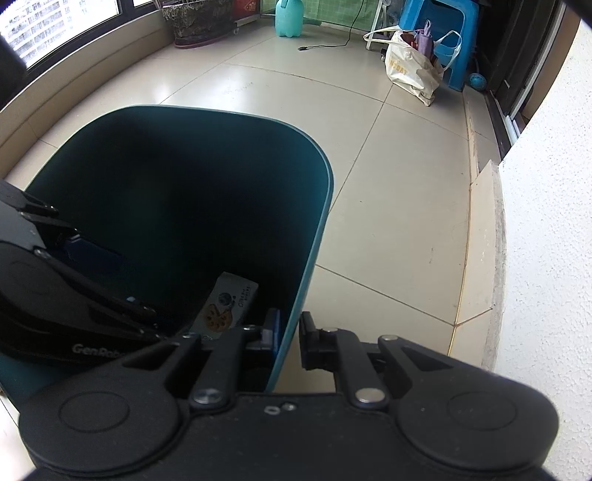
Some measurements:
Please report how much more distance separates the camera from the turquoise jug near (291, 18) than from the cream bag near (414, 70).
Approximately 19.4 centimeters
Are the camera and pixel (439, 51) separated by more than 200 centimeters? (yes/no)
No
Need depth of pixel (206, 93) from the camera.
Approximately 66.2 centimeters
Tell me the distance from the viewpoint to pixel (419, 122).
Approximately 65.5 centimeters
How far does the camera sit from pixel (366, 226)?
Approximately 46.9 centimeters
